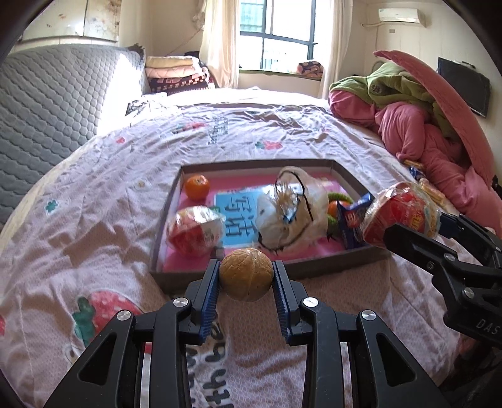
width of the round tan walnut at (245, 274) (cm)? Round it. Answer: 3 cm
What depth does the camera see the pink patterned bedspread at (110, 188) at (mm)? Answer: 298 mm
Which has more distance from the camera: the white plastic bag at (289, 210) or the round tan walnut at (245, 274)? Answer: The white plastic bag
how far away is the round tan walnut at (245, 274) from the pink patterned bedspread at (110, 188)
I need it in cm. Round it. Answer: 34 cm
